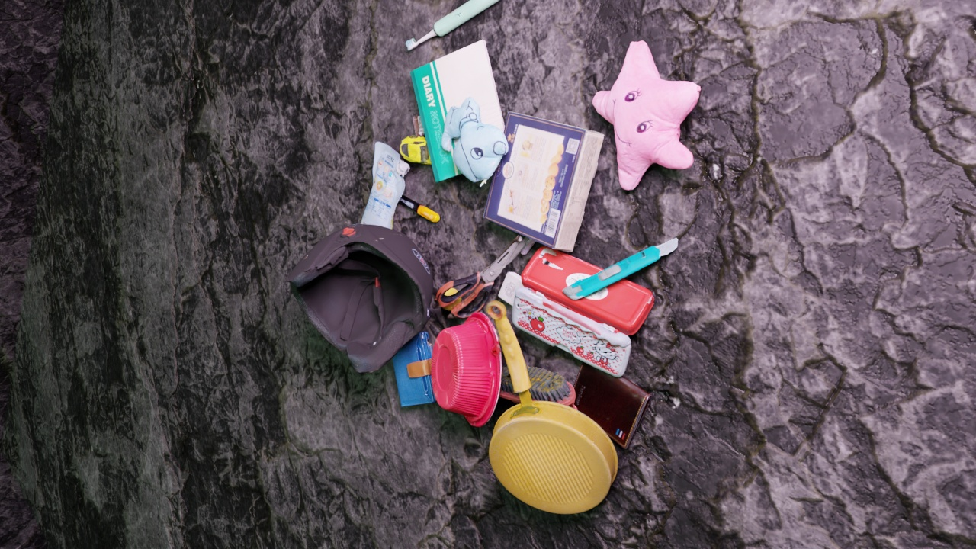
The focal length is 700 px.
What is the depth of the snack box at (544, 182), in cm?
108.7
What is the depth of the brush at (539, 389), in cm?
111.6
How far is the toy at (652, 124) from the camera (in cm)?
96.4
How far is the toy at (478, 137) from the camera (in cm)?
114.3
